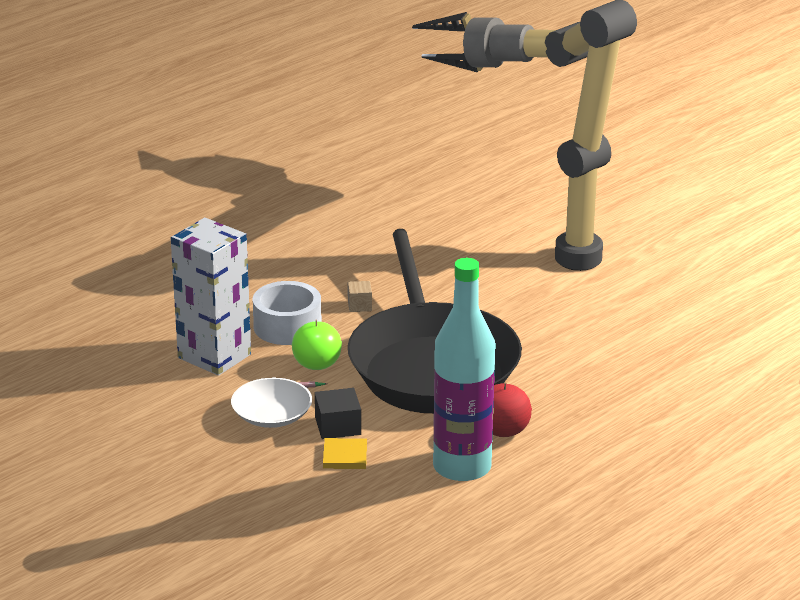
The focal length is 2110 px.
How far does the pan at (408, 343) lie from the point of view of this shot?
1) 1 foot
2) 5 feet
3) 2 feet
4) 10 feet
4) 10 feet
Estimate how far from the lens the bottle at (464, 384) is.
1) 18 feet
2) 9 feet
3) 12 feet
2) 9 feet
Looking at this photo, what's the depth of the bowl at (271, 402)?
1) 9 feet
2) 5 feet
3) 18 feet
1) 9 feet
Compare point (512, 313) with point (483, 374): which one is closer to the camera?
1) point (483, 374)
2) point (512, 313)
1) point (483, 374)
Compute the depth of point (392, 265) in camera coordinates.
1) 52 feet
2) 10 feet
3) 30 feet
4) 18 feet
2) 10 feet
